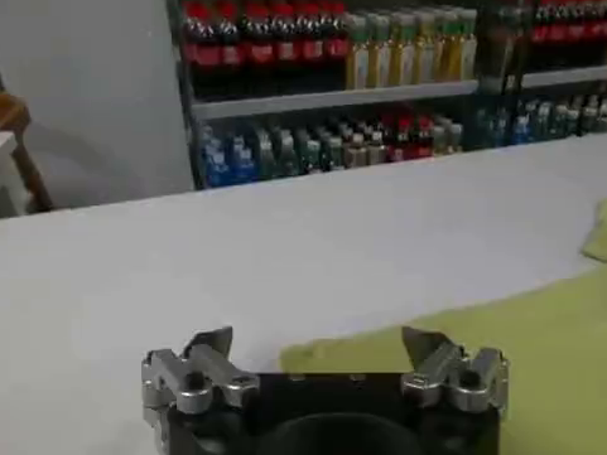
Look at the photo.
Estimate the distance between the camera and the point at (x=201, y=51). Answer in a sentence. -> The camera sees the point at (x=201, y=51) at a depth of 108.3 cm.
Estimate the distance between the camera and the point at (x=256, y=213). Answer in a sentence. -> The camera sees the point at (x=256, y=213) at a depth of 43.1 cm.
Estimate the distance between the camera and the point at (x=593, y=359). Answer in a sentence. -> The camera sees the point at (x=593, y=359) at a depth of 25.4 cm.
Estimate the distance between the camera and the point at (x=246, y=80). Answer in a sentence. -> The camera sees the point at (x=246, y=80) at a depth of 116.7 cm.
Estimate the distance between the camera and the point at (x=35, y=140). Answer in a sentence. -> The camera sees the point at (x=35, y=140) at a depth of 156.1 cm.
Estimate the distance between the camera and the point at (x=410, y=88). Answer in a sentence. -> The camera sees the point at (x=410, y=88) at a depth of 125.2 cm.
